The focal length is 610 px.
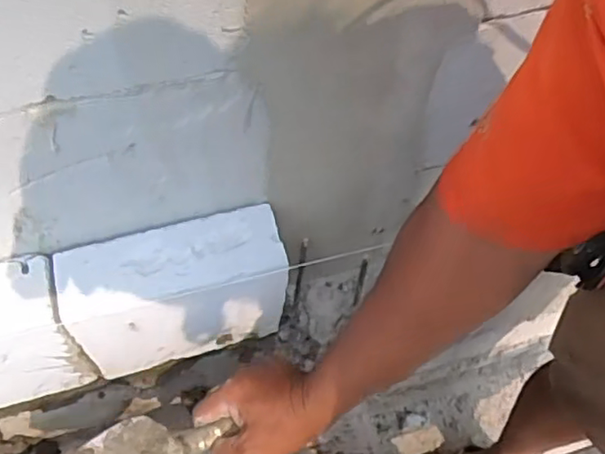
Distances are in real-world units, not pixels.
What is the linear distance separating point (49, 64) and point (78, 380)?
41.0 cm

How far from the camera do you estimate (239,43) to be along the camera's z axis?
46.4 cm

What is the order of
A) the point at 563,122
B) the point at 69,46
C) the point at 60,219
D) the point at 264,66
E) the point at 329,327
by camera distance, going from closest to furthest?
the point at 563,122 → the point at 69,46 → the point at 264,66 → the point at 60,219 → the point at 329,327

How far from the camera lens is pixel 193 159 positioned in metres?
0.559

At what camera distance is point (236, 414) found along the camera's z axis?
568 mm

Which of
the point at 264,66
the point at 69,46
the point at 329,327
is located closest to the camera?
the point at 69,46

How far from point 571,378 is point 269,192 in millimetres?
415

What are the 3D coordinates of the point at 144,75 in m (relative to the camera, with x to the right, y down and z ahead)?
(-0.120, -0.115, 0.464)

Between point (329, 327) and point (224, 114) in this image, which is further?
point (329, 327)

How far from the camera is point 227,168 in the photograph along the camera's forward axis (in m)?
0.586

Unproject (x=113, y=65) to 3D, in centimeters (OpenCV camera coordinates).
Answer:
(-13.9, -11.8, 44.9)

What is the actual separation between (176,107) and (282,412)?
282 mm

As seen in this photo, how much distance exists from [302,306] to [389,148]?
277 mm

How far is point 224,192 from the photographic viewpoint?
0.613 metres

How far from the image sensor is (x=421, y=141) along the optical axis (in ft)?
2.103

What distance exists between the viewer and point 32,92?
44.9 cm

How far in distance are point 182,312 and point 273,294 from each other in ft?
0.328

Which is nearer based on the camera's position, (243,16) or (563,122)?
(563,122)

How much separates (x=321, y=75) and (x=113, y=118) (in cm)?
17.6

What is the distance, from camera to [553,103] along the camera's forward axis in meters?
0.320

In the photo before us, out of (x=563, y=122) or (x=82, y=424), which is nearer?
(x=563, y=122)

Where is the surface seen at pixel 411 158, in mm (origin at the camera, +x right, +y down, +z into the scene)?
(117, -74, 659)

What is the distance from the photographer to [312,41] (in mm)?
483
